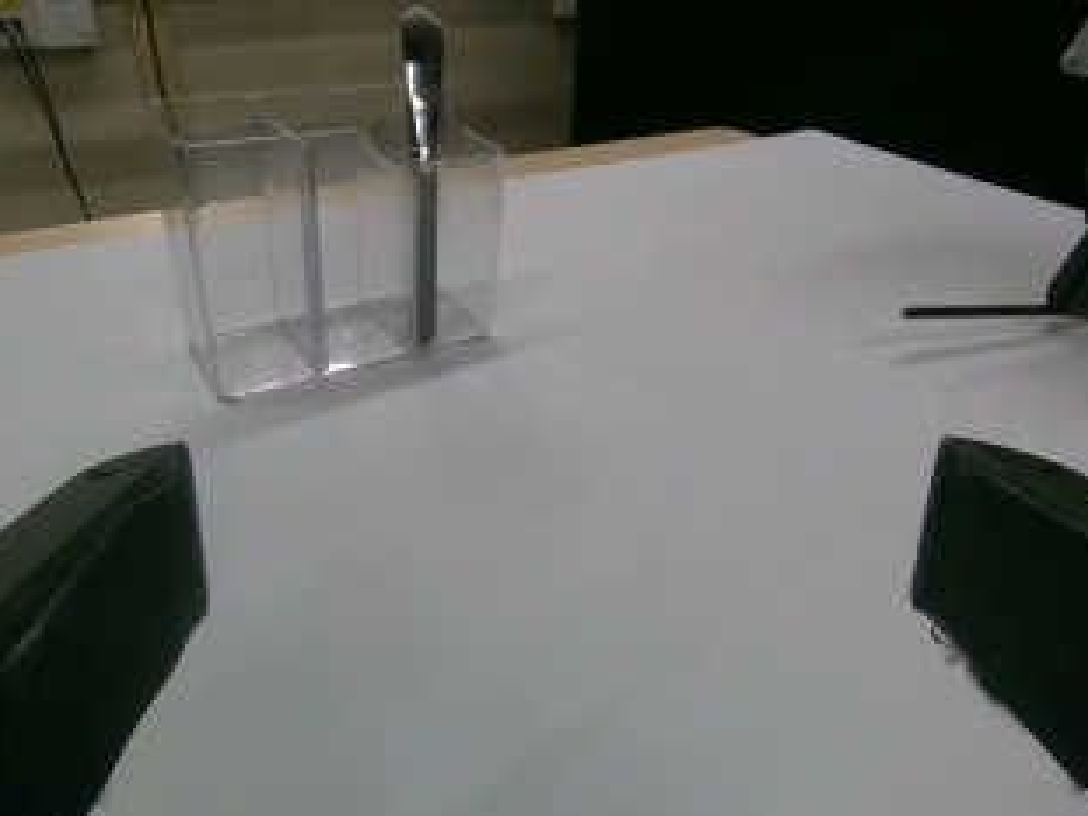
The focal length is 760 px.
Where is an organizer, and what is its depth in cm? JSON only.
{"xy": [295, 204], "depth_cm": 26.8}
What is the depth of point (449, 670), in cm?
20.4
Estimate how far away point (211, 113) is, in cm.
28.8
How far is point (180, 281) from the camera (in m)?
0.30
